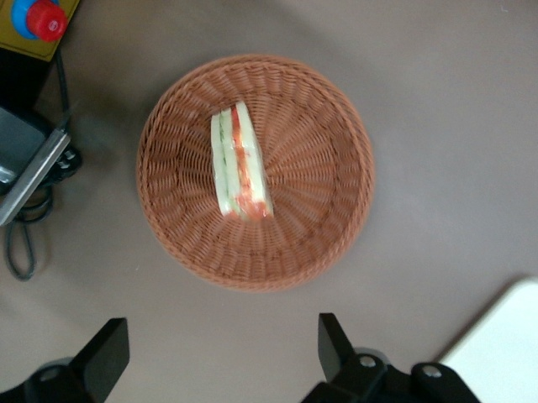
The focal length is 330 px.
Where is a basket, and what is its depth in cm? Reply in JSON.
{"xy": [336, 126], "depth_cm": 41.0}
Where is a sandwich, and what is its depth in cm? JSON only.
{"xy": [239, 161], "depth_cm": 36.0}
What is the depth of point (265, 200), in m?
0.363
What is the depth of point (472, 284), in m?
0.467
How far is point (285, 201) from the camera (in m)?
0.445
